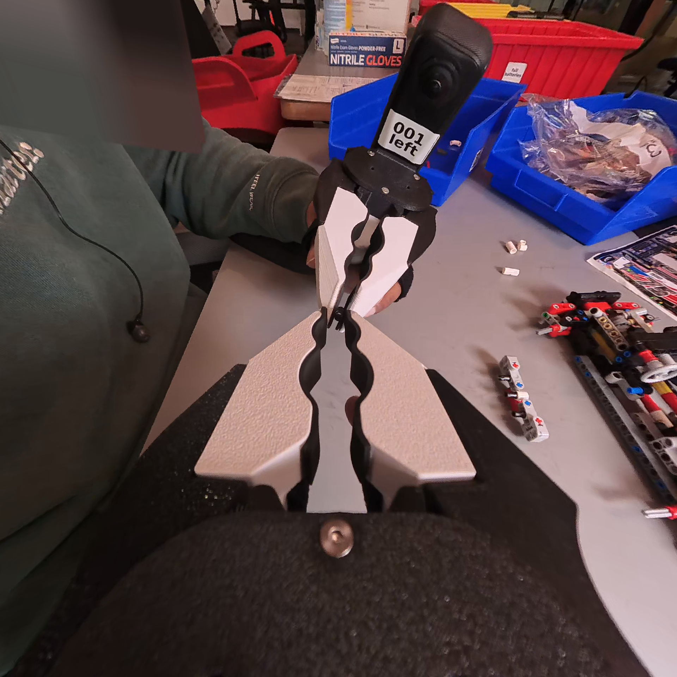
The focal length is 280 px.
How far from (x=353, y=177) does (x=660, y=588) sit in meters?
0.323

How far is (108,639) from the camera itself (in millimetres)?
39

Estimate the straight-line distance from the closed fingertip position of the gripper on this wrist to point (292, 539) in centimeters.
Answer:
11.5

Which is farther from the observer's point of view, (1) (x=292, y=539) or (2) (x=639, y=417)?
(2) (x=639, y=417)

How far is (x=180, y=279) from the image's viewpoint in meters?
0.290

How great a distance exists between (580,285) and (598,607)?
15.41 inches

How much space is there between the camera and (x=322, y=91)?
0.646 metres

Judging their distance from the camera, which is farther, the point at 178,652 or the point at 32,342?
the point at 32,342

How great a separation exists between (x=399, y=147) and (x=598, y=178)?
31.6 cm

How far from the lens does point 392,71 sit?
0.793 meters

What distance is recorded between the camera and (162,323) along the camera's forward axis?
258 mm

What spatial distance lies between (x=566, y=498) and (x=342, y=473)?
0.155 m

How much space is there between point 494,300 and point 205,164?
364 mm

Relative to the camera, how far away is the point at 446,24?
0.150 meters

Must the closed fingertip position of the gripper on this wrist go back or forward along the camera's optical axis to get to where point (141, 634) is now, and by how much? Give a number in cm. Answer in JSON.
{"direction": "back", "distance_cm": 11.3}

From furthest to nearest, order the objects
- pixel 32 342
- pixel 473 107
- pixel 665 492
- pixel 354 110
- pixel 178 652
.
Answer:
pixel 473 107, pixel 354 110, pixel 665 492, pixel 32 342, pixel 178 652

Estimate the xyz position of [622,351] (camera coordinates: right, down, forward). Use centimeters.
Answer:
(23.3, 1.1, 23.3)

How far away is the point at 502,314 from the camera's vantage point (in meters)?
0.303

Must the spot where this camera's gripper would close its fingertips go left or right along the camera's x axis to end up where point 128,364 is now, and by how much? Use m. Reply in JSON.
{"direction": "left", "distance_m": 0.163}

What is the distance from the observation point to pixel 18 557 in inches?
6.65

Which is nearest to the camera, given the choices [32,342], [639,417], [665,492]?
[32,342]

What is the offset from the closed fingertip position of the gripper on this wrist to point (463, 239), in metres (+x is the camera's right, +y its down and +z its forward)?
(0.169, -0.119, 0.232)

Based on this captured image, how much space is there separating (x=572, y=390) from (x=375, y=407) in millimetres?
261

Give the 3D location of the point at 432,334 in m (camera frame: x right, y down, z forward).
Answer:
(0.094, -0.004, 0.285)

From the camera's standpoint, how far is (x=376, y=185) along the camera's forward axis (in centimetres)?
20.3

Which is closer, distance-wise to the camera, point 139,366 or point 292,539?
point 292,539

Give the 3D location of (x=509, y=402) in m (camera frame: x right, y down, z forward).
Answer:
(0.146, 0.054, 0.242)
